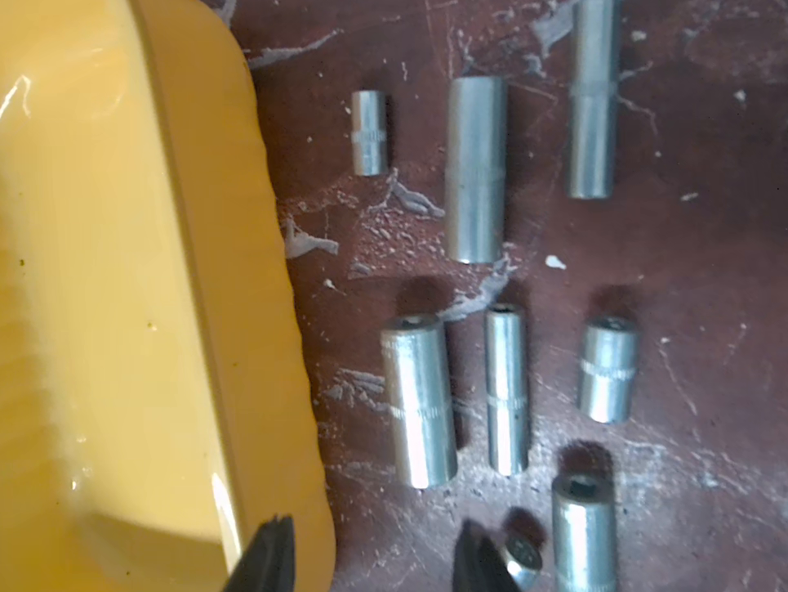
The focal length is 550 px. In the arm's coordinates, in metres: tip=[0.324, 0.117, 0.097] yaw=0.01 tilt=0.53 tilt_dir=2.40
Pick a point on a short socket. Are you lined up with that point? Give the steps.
Short socket: at (414, 334)
Where the gripper would land: (479, 377)
Error right in the image ≈ -0.016 m
Error up in the image ≈ 0.016 m
Image right, in the arm's axes = (cos(yaw), sin(yaw)) = (cos(0.01), sin(0.01)) = (1.000, 0.010)
Image up, in the arm's axes = (-sin(yaw), cos(yaw)) = (-0.010, 1.000)
Move = error right * image right + error up * image up = -0.016 * (1.000, 0.010) + 0.016 * (-0.010, 1.000) = (-0.016, 0.016) m
Goal = tip + move = (0.324, 0.117) + (-0.016, 0.016) = (0.308, 0.133) m
Length of the move = sqrt((-0.016)^2 + 0.016^2) = 0.023 m
Lined up (within 0.02 m)? 0.023 >= 0.02, so no
